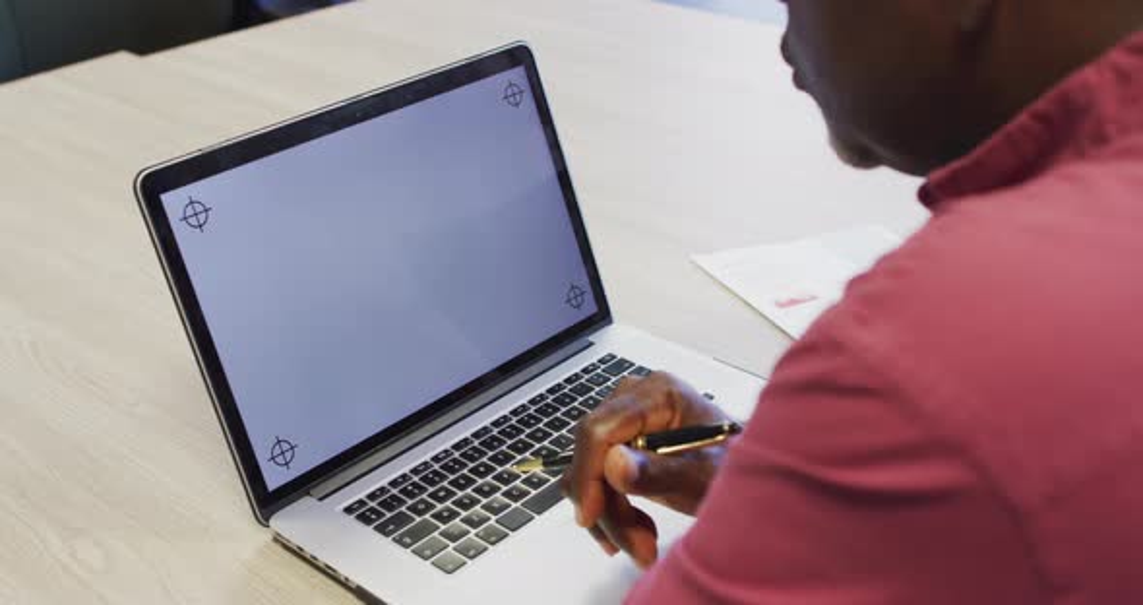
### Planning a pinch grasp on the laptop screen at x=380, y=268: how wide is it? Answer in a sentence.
I'd put it at 0.27 m.

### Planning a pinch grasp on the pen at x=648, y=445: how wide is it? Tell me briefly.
Close to 0.01 m.

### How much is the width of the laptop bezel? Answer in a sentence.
I'd put it at 0.30 m.

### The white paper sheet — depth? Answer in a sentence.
It's roughly 1.58 m from the lens.

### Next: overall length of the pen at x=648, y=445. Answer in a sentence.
It's 0.14 m long.

